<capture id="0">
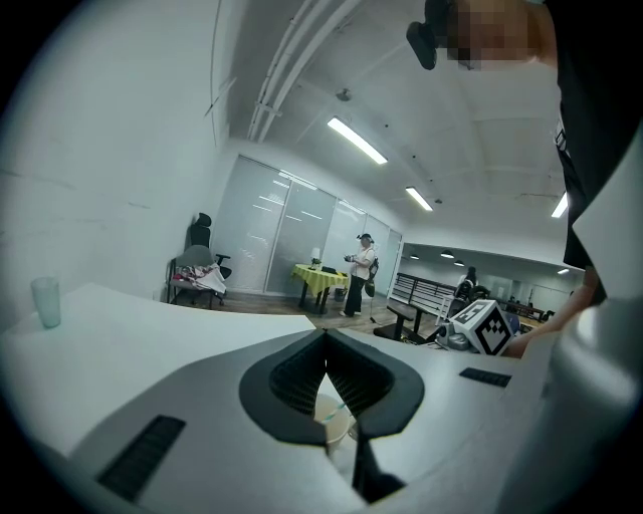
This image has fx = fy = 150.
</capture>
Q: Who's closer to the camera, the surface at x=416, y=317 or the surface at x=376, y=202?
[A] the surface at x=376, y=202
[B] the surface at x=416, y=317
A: [B]
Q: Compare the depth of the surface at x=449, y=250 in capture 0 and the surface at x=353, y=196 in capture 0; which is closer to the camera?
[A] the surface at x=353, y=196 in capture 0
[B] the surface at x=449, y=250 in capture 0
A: [A]
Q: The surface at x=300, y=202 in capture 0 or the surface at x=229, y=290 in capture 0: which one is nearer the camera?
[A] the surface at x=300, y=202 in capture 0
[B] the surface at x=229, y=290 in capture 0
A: [B]
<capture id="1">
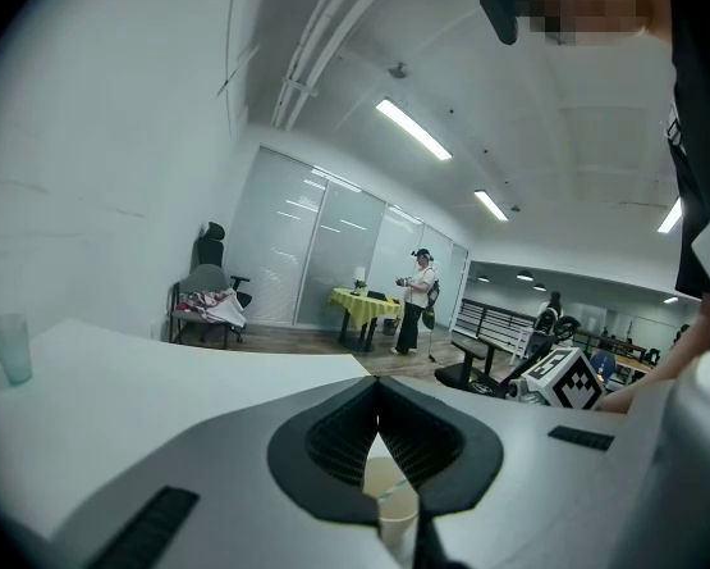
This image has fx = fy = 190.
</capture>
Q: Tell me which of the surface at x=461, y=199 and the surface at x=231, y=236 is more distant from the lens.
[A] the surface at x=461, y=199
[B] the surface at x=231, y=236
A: [A]
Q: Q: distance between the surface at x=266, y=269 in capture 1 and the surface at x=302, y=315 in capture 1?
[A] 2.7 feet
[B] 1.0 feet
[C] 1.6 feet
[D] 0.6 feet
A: [A]
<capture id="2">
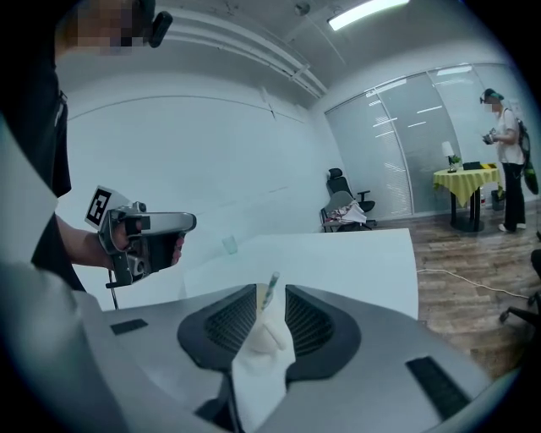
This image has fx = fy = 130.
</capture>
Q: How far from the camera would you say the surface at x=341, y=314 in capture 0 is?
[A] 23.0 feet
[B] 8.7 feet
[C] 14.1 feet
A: [B]
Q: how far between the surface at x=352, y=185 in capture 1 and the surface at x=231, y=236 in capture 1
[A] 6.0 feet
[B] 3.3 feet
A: [A]
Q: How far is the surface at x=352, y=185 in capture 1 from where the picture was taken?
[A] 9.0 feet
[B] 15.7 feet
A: [A]
